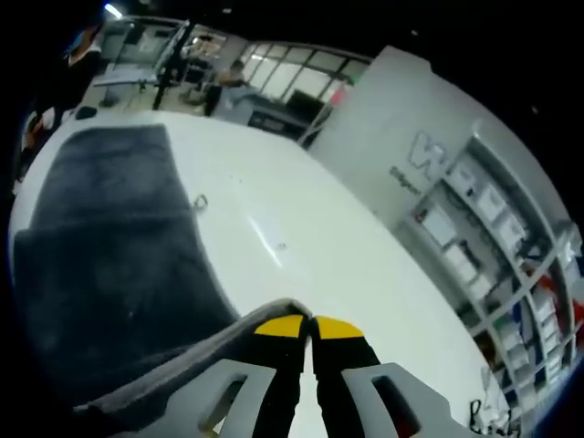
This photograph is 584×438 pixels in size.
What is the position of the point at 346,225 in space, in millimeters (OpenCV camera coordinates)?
(123, -5, 570)

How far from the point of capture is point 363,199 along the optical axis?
2518 millimetres

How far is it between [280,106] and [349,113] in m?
1.02

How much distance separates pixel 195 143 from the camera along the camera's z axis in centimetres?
44.5

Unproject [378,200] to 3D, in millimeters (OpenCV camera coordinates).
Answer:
(961, -358, 2405)

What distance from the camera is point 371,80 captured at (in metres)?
2.01

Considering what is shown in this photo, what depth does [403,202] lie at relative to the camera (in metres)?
2.21

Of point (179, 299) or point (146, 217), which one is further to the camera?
point (146, 217)

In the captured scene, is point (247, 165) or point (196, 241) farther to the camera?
point (247, 165)

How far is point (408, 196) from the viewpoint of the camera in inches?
85.05

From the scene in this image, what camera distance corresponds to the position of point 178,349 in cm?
13.6

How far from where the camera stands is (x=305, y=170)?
74.8 cm

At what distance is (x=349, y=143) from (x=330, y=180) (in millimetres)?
1962

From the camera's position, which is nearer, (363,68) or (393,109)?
(393,109)

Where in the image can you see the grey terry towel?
(119, 265)

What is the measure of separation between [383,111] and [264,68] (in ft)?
12.66

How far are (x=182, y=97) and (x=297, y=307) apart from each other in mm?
4744

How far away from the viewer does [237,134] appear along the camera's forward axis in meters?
0.67
